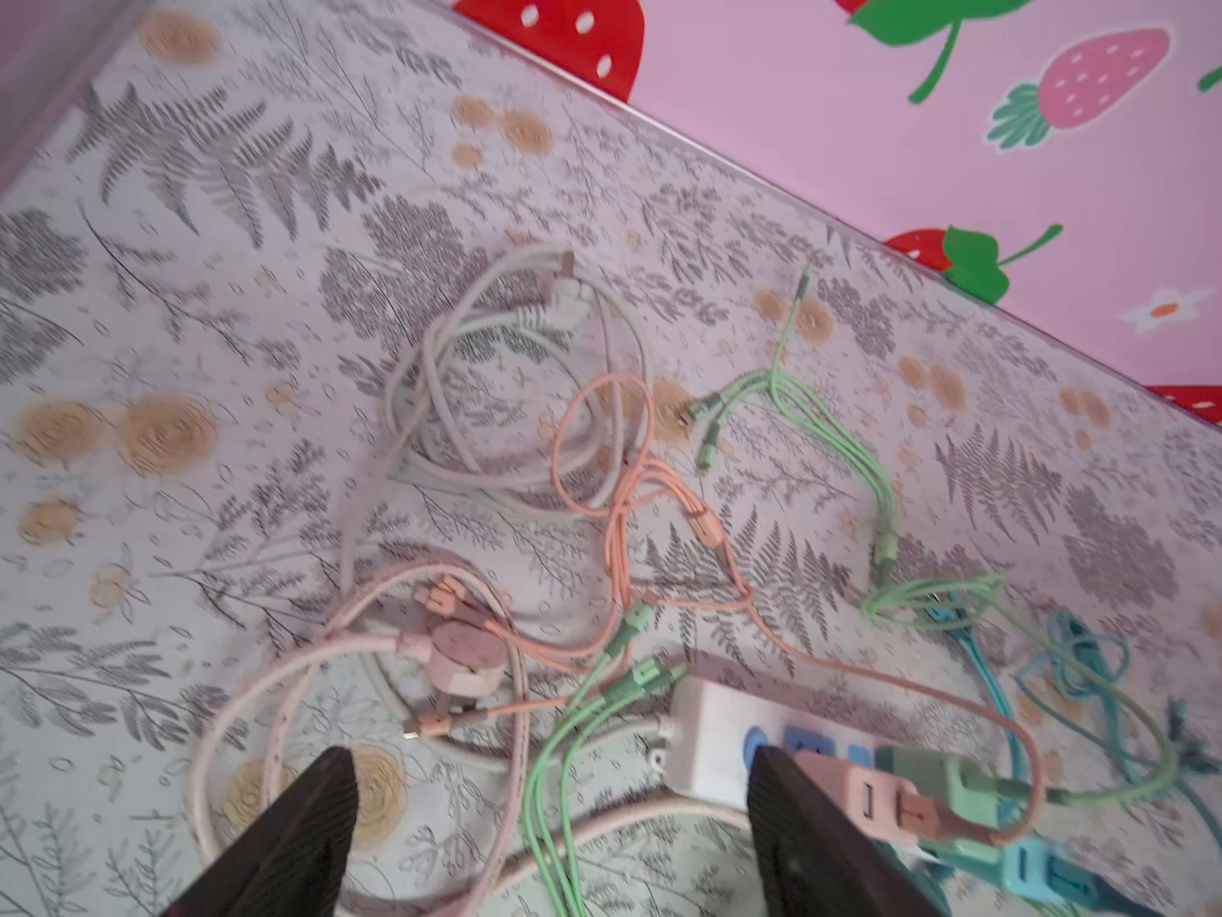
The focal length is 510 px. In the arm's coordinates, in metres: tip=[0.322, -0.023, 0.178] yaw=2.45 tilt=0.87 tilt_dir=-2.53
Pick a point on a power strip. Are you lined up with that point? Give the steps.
Power strip: pixel (709, 722)
Where the gripper would land, going straight down: (446, 728)
Gap right in the picture ≈ 0.128 m
Gap up in the picture ≈ -0.001 m
Picture right, in the arm's axes = (cos(yaw), sin(yaw)) = (cos(2.45), sin(2.45)) = (-0.770, 0.638)
Picture up, in the arm's axes = (-sin(yaw), cos(yaw)) = (-0.638, -0.770)
Move = gap right × picture right + gap up × picture up = 0.128 × (-0.770, 0.638) + (-0.001) × (-0.638, -0.770) = (-0.098, 0.082) m
Target = tip + move = (0.322, -0.023) + (-0.098, 0.082) = (0.224, 0.059) m
Length of the move = √((-0.098)² + 0.082²) = 0.128 m
Lined up (within 0.02 m)? 0.128 ≥ 0.02, so no
